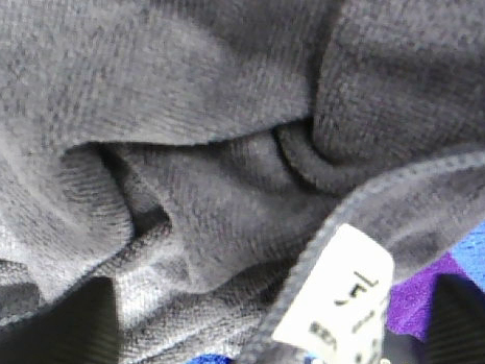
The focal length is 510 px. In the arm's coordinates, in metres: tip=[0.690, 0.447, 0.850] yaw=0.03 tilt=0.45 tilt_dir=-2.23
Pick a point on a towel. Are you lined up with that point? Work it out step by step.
Towel: at (201, 86)
Where the gripper would land: (272, 312)
Error right in the image: about -0.021 m
Error up in the image: about 0.049 m
Image right, in the arm's axes = (cos(yaw), sin(yaw)) = (cos(0.03), sin(0.03)) = (1.000, 0.030)
Image up, in the arm's axes = (-sin(yaw), cos(yaw)) = (-0.030, 1.000)
Move = error right * image right + error up * image up = -0.021 * (1.000, 0.030) + 0.049 * (-0.030, 1.000) = (-0.022, 0.048) m
New position = tip + move = (0.690, 0.447) + (-0.022, 0.048) = (0.668, 0.495) m
Distance to move = sqrt((-0.022)^2 + 0.048^2) = 0.053 m
Lined up (within 0.02 m)? 0.053 >= 0.02, so no
